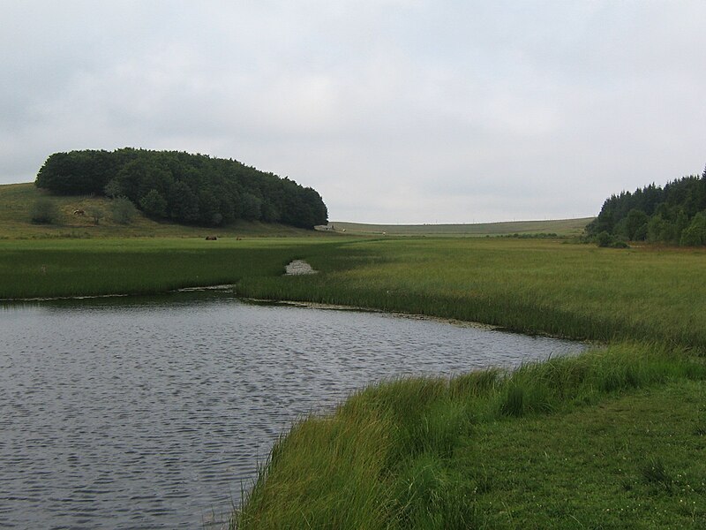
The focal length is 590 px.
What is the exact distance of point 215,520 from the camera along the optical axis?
9.06m

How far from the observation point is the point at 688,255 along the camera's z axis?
69375mm

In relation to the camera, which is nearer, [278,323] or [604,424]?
[604,424]

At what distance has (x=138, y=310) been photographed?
32688mm

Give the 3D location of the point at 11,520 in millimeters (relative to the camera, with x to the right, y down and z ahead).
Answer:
(-5316, 3972, 9180)

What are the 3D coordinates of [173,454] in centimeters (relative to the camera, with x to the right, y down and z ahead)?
(-360, 379, 1184)

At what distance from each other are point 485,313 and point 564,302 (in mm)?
4814

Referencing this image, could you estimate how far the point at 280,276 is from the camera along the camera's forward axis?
160ft

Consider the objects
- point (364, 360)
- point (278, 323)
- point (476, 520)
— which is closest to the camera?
point (476, 520)

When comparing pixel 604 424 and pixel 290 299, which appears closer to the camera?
pixel 604 424

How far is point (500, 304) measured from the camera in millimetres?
31234

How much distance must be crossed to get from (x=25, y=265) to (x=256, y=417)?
4407 cm

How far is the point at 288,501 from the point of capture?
311 inches

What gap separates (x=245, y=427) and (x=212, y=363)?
6.96 metres

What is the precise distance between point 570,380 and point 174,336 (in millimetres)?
16419

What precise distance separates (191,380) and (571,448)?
1138 cm

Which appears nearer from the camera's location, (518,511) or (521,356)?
(518,511)

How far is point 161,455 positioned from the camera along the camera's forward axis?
464 inches

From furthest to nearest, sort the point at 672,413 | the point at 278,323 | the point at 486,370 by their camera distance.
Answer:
the point at 278,323 > the point at 486,370 > the point at 672,413

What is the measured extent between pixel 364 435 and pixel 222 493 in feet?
8.49

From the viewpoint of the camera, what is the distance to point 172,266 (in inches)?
2098

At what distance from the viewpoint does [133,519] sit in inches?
364

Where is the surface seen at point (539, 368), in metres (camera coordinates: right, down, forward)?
(4.83, 2.68, 15.27)
